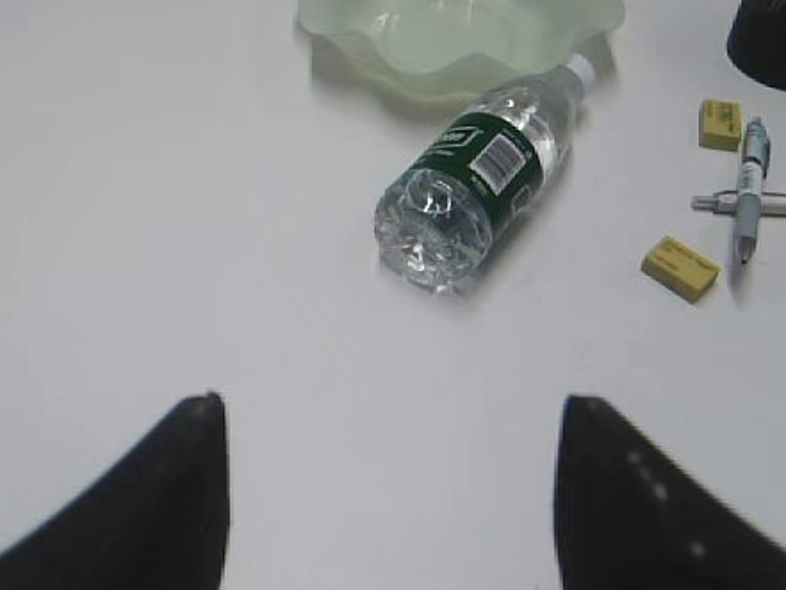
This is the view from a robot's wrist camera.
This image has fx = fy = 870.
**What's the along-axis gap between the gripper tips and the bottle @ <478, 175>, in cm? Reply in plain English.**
Moving straight along its axis, the tool tip reaches the level of the bottle @ <478, 175> after 30.2 centimetres.

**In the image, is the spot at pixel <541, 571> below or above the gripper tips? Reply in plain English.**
In the image, the spot at pixel <541, 571> is below the gripper tips.

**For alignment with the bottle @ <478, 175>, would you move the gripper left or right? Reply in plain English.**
With respect to the fingers, the bottle @ <478, 175> is located on the right.

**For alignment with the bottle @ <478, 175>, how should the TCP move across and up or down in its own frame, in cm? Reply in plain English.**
The alignment correction needed for the bottle @ <478, 175> in the gripper's frame is 4.7 centimetres right and 5.4 centimetres down.

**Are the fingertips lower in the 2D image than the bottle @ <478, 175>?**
Yes.

